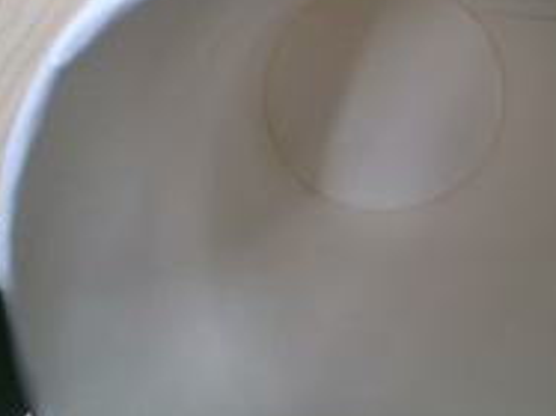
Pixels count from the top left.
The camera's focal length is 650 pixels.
Q: i need the depth for the spot at pixel <4, 319>
Give it in centimetres. Tell me briefly.
A: Roughly 7.1 cm.
Q: Of the two, the spot at pixel <379, 188> and the spot at pixel <49, 37>, which one is farther back? Answer in a sentence.
A: The spot at pixel <49, 37> is further away.
Q: For this image, determine the depth of the spot at pixel <22, 81>. Give it in centimetres. Tell me briefly.
A: Somewhere near 18.8 cm.
Q: If you stretched a string from the spot at pixel <22, 81> straight to the spot at pixel <379, 188>, how long would it be in centimetres? Tell me briefly.
A: Roughly 10.9 cm.
